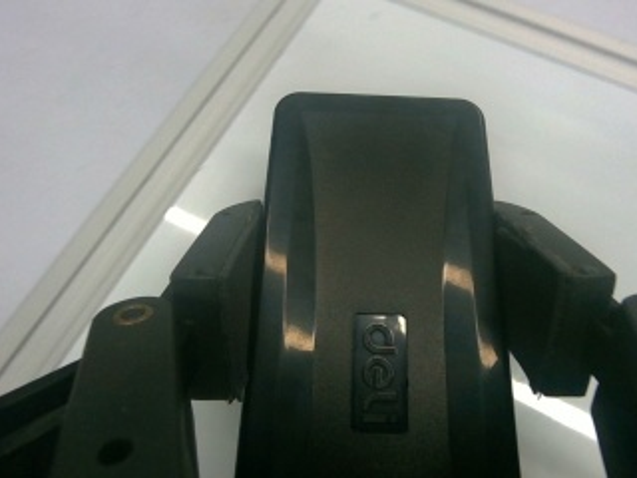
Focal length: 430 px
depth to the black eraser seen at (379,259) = 80 mm.
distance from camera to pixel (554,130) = 135 mm.
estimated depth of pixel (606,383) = 65 mm.
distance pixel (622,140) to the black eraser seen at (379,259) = 108 mm.
